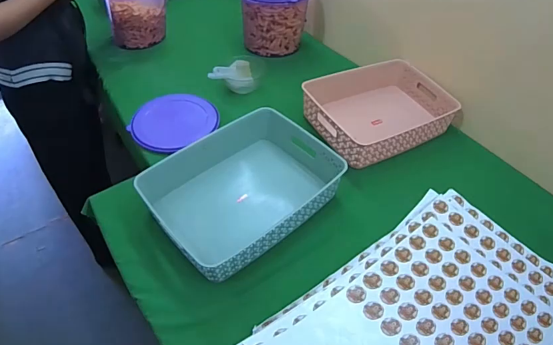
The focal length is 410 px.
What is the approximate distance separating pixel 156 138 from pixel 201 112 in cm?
12.7

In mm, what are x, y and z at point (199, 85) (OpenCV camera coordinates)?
(-198, -216, 1010)

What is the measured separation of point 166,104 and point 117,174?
502 mm

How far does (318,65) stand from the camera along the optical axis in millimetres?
1134

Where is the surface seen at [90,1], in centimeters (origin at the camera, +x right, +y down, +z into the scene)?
(-69.9, -59.9, 129.8)

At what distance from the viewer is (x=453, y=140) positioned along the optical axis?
2.830ft

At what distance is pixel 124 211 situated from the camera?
0.702m

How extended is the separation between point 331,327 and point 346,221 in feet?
0.718

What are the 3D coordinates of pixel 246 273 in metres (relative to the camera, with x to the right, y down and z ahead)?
(-0.049, 0.165, 0.653)

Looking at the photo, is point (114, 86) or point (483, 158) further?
point (114, 86)

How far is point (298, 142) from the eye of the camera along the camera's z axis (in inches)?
30.50

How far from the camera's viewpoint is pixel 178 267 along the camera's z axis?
2.122 ft

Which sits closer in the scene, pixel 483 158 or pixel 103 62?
pixel 483 158

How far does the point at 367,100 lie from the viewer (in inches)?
40.38

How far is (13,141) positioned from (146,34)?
128.3 centimetres

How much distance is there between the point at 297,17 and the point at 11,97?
0.809m

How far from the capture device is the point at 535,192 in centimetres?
75.7

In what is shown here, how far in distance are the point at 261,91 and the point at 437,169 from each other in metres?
0.459

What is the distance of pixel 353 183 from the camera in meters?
0.792

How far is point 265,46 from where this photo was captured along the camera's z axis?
1110 millimetres
